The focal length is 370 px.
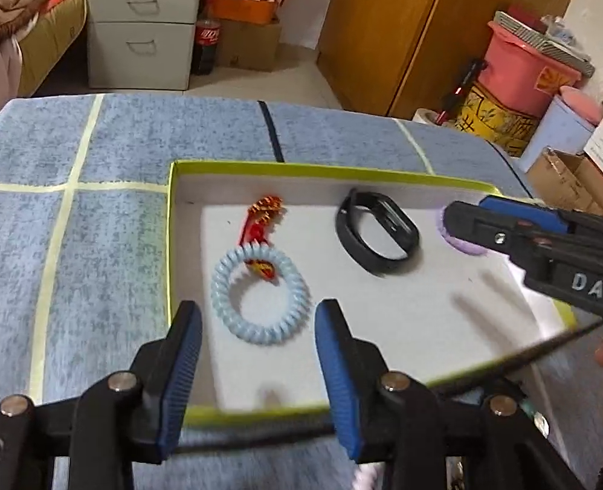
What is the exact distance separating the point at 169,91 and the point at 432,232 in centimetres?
124.6

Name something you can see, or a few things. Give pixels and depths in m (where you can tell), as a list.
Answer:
- pale blue coil bracelet (260, 295)
- red knotted charm (261, 223): 0.231 m

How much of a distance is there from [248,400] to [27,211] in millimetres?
179

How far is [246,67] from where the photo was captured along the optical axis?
1477mm

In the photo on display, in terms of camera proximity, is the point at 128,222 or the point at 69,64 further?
the point at 69,64

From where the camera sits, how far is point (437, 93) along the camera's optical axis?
1067 mm

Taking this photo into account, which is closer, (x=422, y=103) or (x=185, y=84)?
(x=422, y=103)

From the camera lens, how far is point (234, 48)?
1.380 meters

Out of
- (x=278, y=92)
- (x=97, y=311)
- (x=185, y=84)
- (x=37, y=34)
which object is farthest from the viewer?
(x=278, y=92)

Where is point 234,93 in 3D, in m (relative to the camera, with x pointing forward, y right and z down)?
(1.334, -0.253, -0.585)

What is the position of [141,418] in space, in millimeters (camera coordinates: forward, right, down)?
(69, -33, 39)

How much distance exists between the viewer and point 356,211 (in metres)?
0.275

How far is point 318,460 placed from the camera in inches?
6.19

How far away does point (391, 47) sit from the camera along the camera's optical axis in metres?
1.044

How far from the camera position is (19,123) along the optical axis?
23.1cm

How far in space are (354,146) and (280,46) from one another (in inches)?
62.02

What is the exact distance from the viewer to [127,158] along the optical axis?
0.799 feet

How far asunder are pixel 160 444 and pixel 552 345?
0.300 m
